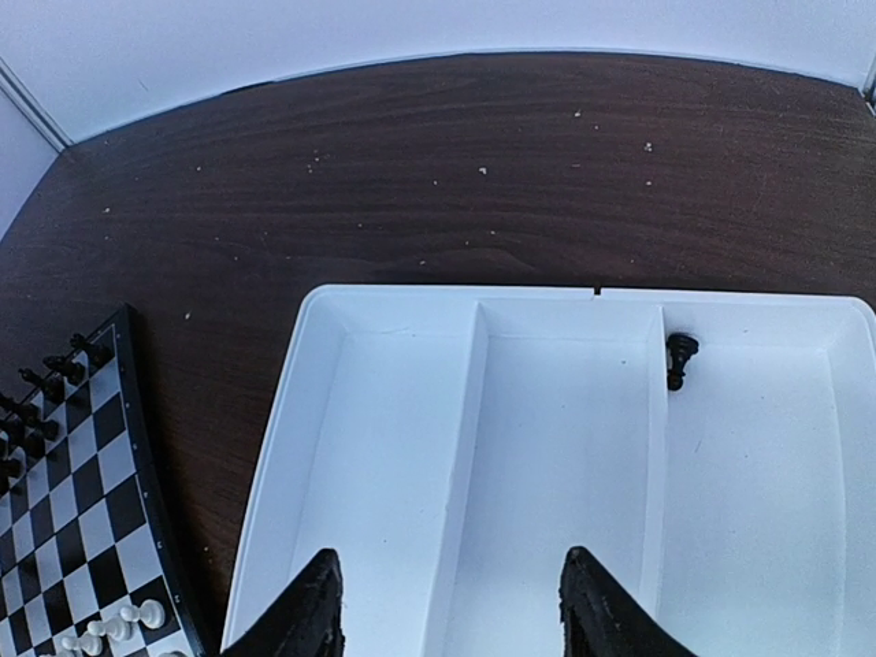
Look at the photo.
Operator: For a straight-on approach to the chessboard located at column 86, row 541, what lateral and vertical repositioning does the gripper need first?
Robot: Left: 22.1 cm and down: 11.7 cm
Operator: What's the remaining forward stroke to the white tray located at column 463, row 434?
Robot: 9.1 cm
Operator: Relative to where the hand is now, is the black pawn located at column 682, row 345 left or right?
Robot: Right
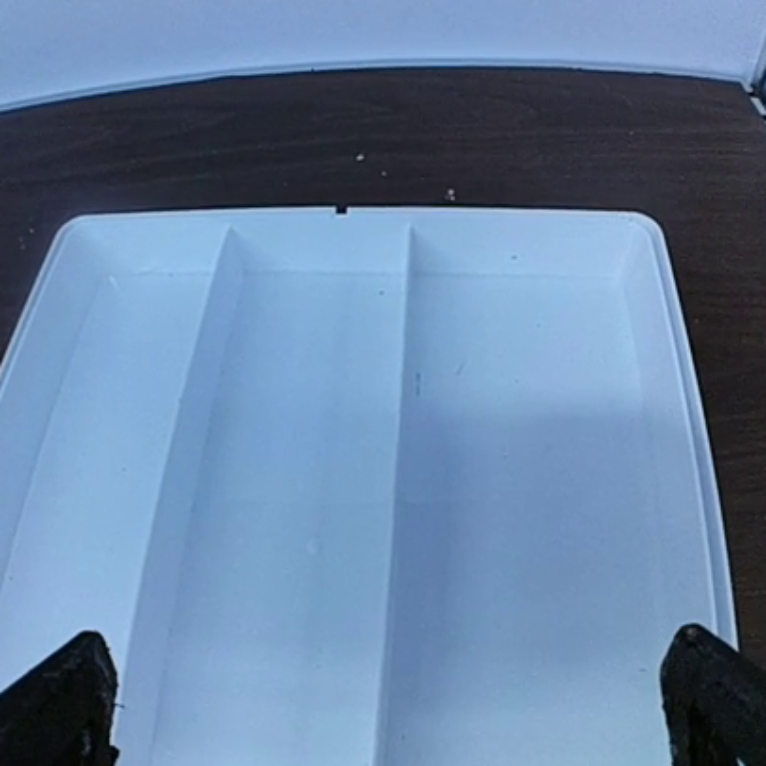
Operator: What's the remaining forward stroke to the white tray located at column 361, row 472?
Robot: 13.7 cm
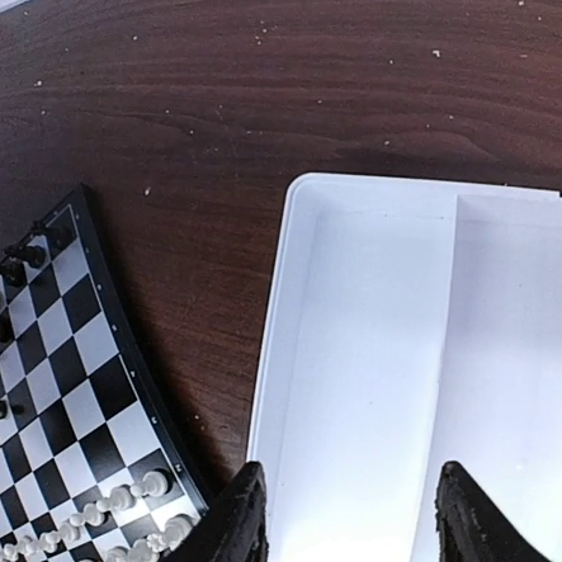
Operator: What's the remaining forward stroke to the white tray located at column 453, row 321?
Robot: 12.4 cm
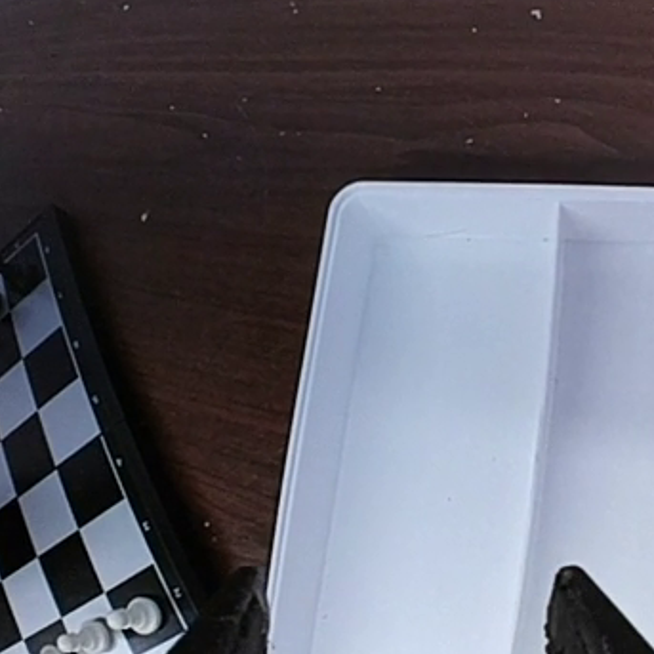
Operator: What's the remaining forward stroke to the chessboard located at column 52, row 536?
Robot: 11.4 cm
